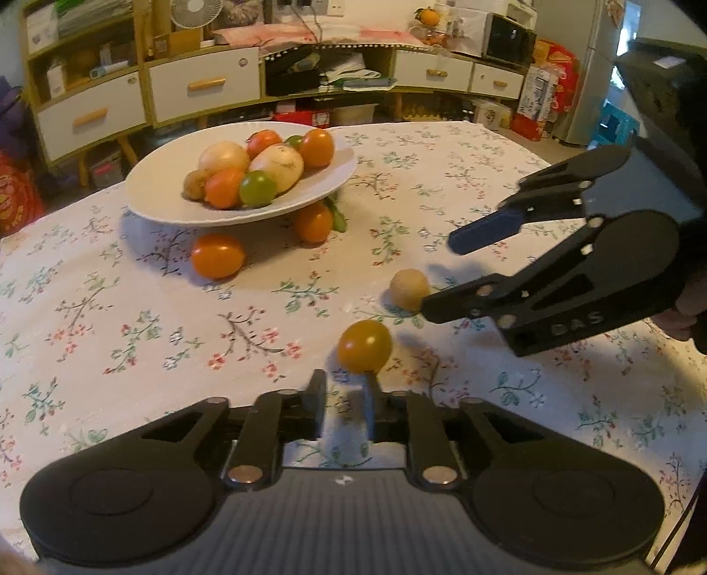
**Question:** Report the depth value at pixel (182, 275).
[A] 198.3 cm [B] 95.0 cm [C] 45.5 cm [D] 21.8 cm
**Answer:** [D] 21.8 cm

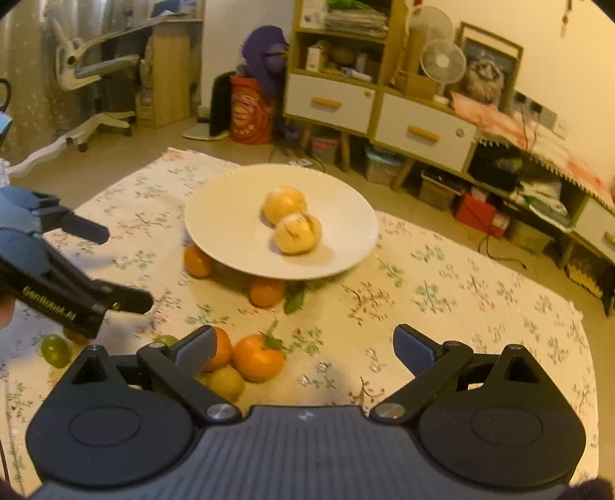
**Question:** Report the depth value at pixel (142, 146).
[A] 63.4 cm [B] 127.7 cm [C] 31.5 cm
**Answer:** [B] 127.7 cm

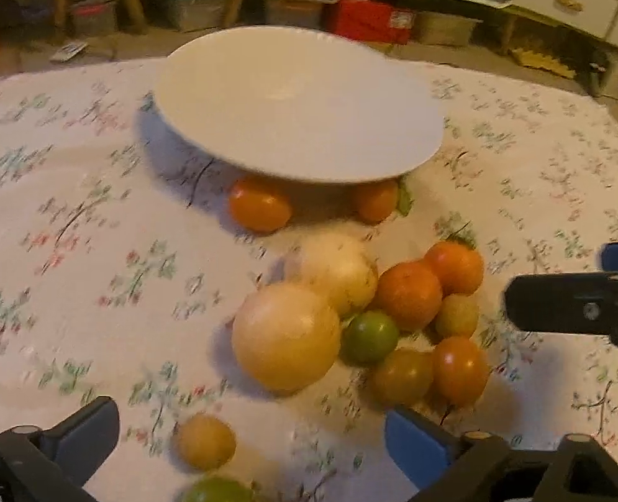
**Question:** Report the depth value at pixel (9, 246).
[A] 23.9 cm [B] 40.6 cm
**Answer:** [A] 23.9 cm

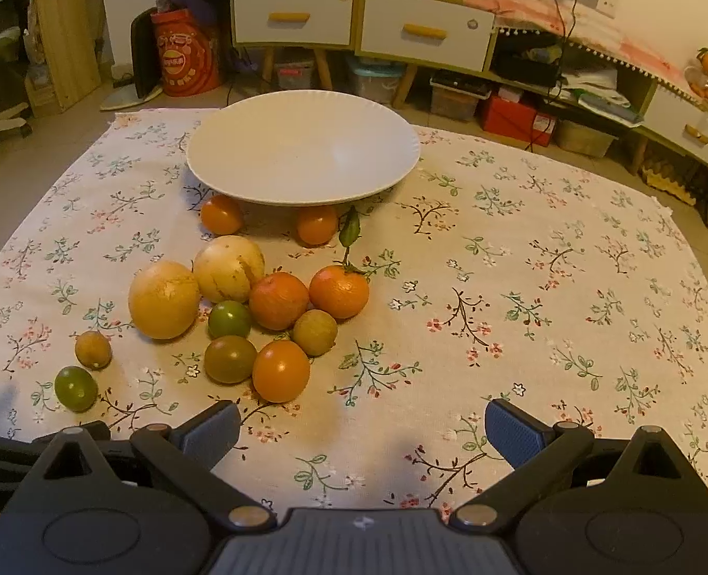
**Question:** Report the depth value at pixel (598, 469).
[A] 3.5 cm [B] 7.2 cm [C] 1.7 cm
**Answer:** [B] 7.2 cm

